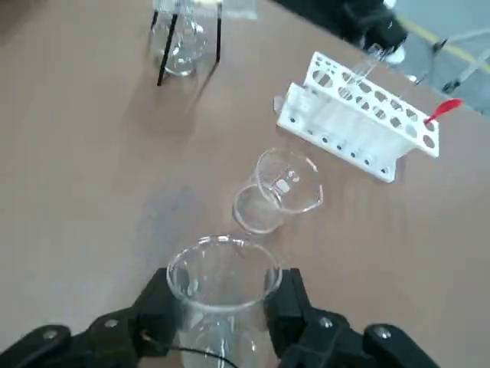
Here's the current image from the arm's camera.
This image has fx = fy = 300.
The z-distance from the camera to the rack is 17.9 inches.
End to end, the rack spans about 8.6 inches.
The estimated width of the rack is 4.7 inches.
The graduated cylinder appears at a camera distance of 16.3 inches.
